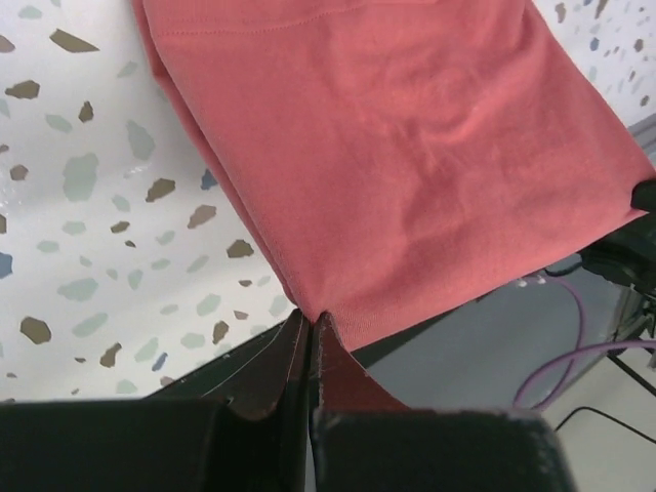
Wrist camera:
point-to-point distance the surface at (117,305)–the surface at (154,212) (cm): 6.6
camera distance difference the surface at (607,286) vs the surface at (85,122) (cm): 51.3
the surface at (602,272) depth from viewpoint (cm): 39.3
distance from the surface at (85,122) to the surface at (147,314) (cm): 12.5
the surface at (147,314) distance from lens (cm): 26.4
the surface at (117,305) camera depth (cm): 25.1
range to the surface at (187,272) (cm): 26.7
